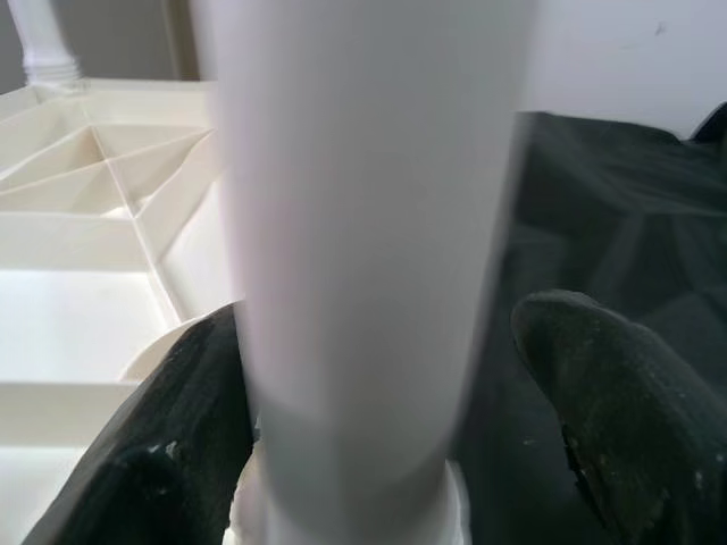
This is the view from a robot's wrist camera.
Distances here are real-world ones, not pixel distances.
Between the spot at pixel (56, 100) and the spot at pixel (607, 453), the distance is 56 cm.
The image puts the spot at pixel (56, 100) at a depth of 46 cm.
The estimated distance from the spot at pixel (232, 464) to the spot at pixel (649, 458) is 6 cm.
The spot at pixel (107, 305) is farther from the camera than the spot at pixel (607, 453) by 17 cm.
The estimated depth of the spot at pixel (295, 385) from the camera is 6 cm.
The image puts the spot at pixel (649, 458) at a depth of 6 cm.
